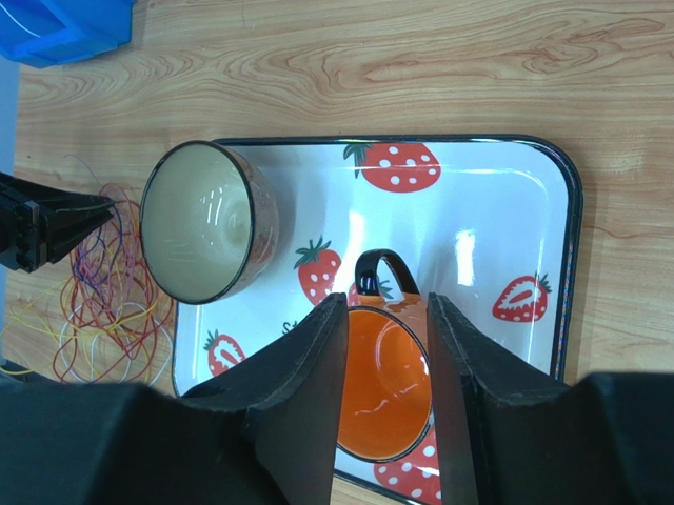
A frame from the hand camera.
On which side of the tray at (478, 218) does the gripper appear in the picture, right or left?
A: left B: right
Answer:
A: left
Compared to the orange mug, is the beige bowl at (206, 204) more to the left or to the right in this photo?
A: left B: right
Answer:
A: left
